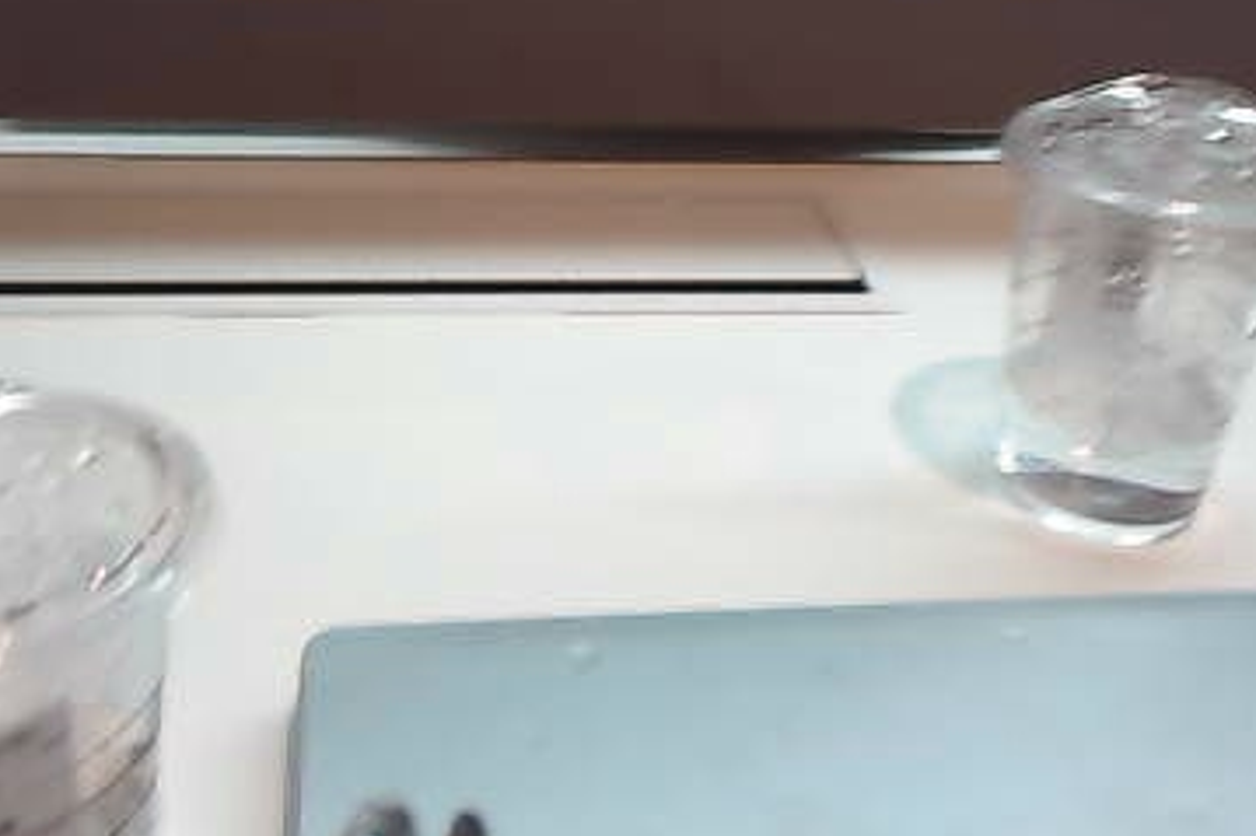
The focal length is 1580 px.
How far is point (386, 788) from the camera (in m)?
0.366
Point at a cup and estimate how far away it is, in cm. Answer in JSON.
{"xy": [1170, 201], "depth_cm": 45.2}
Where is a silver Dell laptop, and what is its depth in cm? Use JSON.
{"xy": [1219, 830], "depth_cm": 36.9}
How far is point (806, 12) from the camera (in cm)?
74.6
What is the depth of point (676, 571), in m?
0.480
